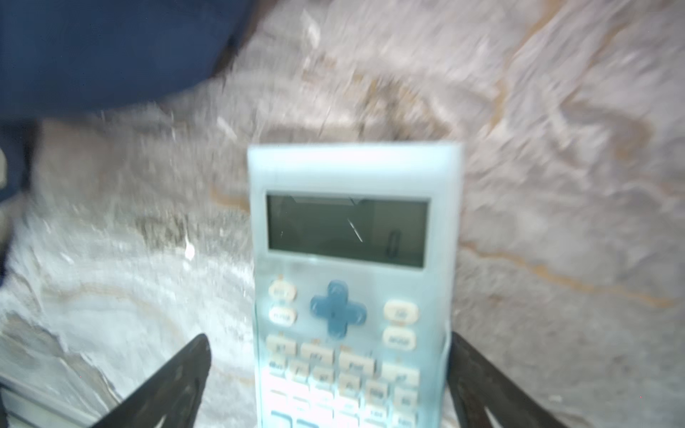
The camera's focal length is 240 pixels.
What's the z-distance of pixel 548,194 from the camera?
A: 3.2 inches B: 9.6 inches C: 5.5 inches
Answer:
A: 3.2 inches
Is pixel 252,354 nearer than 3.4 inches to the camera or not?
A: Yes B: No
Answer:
B: No
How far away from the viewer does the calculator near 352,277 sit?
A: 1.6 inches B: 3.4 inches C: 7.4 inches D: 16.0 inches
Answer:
B: 3.4 inches
